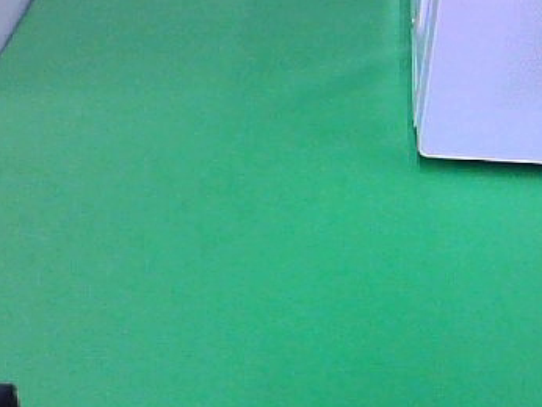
depth order the point at (163, 343) vs the point at (401, 201) - farther ... The point at (401, 201)
the point at (334, 55) observed depth ... 0.632 m
viewer distance to the point at (408, 72) ... 0.611 m
estimated depth of the point at (179, 115) ... 0.587 m
depth reading for the point at (256, 83) ... 0.609 m
estimated depth of the point at (94, 163) ... 0.552 m
